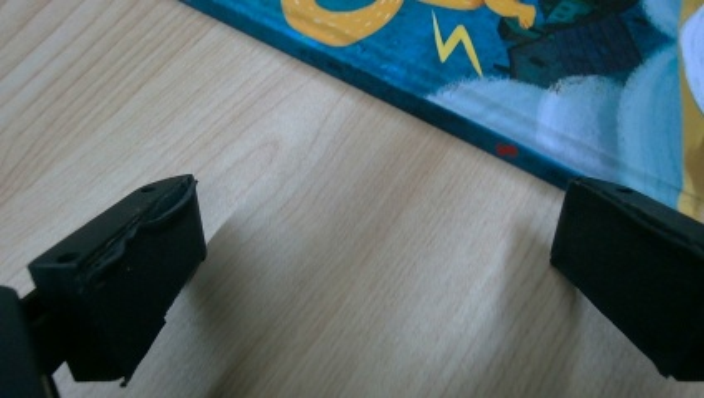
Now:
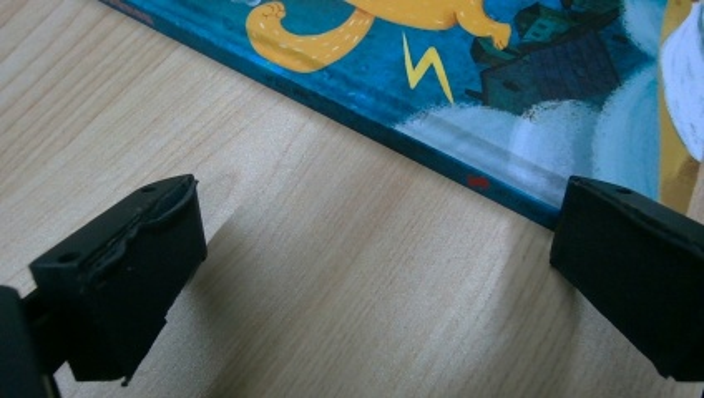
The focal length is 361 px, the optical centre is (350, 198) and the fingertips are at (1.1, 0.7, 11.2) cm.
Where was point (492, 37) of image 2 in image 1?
[518, 17]
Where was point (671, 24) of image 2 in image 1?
[689, 8]
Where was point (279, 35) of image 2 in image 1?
[314, 11]
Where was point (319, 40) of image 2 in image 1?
[352, 16]
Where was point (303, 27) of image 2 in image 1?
[336, 4]
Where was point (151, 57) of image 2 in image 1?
[192, 32]
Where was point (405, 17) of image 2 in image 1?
out of view
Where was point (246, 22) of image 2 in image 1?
out of view
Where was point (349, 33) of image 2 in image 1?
[381, 11]
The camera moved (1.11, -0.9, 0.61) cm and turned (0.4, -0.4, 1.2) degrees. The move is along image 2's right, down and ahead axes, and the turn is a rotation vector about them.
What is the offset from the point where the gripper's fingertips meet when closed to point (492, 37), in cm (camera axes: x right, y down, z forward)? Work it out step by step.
Match in image 1: (518, 17)
Lens distortion: small
Corrected for the turn = (518, 17) rotated by (-0.4, 0.4, -1.2) degrees = (517, 16)
Disparity in x = 517 − 492 = 25 px
Pixels from centre = 517 − 350 = 167 px
Depth = (focal length × move right − pixels from centre × move ahead) / disparity = (361 × 1.11 − 167 × 0.61) / 25 = (400.71 − 101.87) / 25 = 298.84 / 25 = 12.0 cm
Right of the camera = (x − centre x) × depth / focal length = (492 − 350) × 12.0 / 361 = 4.7 cm
Down from the camera = (y − centre y) × depth / focal length = (37 − 198) × 12.0 / 361 = -5.4 cm
From the fingertips = (right, down, depth) − fingertips = (4.7, -5.4, 12.0) − (1.1, 0.7, 11.2) = (3.6, -6.1, 0.8) cm
Between the fingers? no
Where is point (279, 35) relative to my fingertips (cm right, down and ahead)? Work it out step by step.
Match in image 1: (314, 11)
Lens distortion: small
Corrected for the turn = (314, 11) rotated by (-0.4, 0.4, -1.2) degrees = (313, 15)
Disparity in x = 313 − 279 = 34 px
Pixels from centre = 313 − 350 = -37 px
Depth = (focal length × move right − pixels from centre × move ahead) / disparity = (361 × 1.11 − (-37) × 0.61) / 34 = (400.71 − (-22.57)) / 34 = 423.28 / 34 = 12.4 cm
Right of the camera = (x − centre x) × depth / focal length = (279 − 350) × 12.4 / 361 = -2.4 cm
Down from the camera = (y − centre y) × depth / focal length = (35 − 198) × 12.4 / 361 = -5.6 cm
From the fingertips = (right, down, depth) − fingertips = (-2.4, -5.6, 12.4) − (1.1, 0.7, 11.2) = (-3.5, -6.3, 1.2) cm
Between the fingers? no
